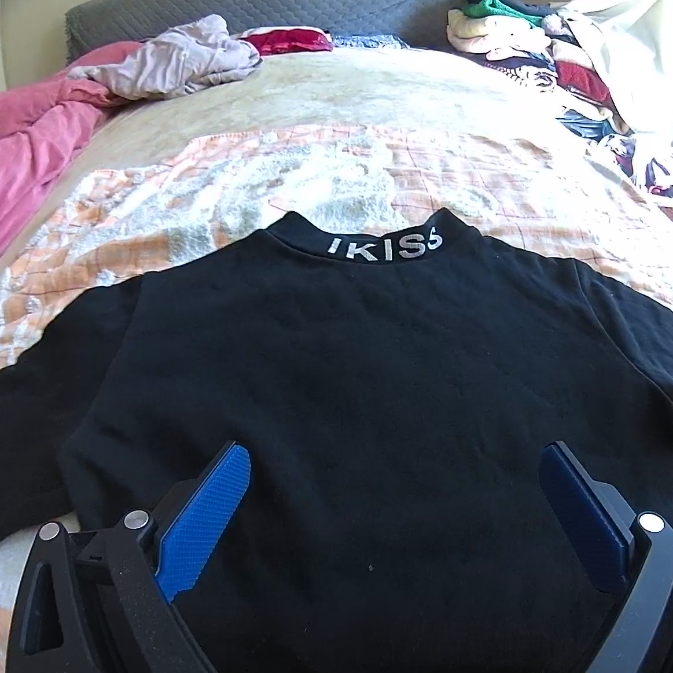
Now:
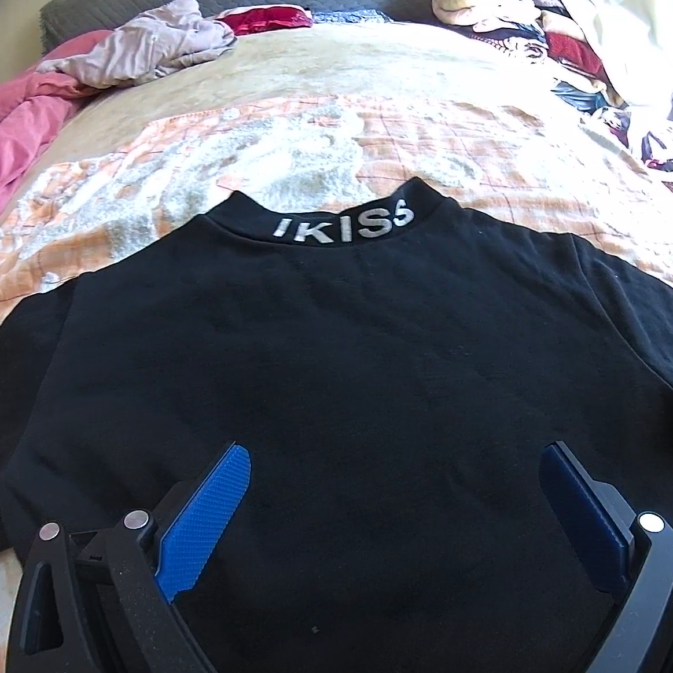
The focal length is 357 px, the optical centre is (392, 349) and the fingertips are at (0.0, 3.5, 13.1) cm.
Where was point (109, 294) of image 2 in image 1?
[176, 291]
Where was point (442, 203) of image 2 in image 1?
[466, 231]
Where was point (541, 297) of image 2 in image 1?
[547, 311]
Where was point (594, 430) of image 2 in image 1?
[591, 417]
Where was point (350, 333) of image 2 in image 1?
[396, 333]
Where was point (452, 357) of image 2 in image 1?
[476, 355]
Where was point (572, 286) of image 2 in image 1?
[573, 302]
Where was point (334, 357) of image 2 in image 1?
[383, 352]
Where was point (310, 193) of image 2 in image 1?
[352, 217]
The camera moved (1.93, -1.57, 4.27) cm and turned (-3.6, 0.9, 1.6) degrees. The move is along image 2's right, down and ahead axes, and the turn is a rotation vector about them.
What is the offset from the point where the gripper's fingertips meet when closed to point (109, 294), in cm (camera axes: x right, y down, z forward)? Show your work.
Same point in image 1: (176, 291)
Lens distortion: too large to triangulate
Depth by eye ≈ 16.6 cm
Right of the camera ≈ -17.3 cm
Down from the camera ≈ -3.4 cm
From the fingertips = (right, down, depth) - fingertips = (-17.3, -3.4, 16.6) - (0.0, 3.5, 13.1) = (-17.3, -6.9, 3.5) cm
Between the fingers? no
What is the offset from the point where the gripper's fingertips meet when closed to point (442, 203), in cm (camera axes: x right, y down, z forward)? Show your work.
Same point in image 1: (466, 231)
Lens distortion: too large to triangulate
Depth by eye ≈ 23.2 cm
Right of the camera ≈ 3.5 cm
Down from the camera ≈ -10.1 cm
From the fingertips = (right, down, depth) - fingertips = (3.5, -10.1, 23.2) - (0.0, 3.5, 13.1) = (3.5, -13.6, 10.1) cm
Between the fingers? no
